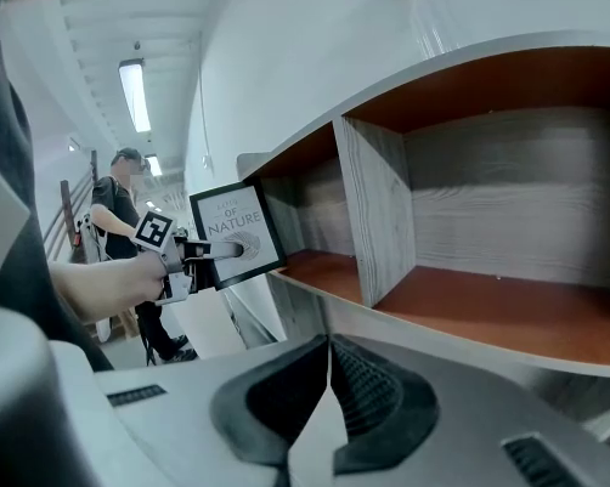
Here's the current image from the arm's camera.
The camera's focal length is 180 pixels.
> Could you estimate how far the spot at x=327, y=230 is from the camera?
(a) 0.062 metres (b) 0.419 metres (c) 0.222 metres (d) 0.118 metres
b
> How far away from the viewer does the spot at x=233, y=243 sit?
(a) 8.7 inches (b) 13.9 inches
b
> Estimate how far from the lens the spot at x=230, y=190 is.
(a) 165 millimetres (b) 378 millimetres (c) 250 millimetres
b
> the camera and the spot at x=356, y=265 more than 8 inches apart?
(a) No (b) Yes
b
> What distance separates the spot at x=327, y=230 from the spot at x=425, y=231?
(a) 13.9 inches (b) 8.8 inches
b
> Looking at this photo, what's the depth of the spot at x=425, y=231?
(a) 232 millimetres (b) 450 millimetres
a
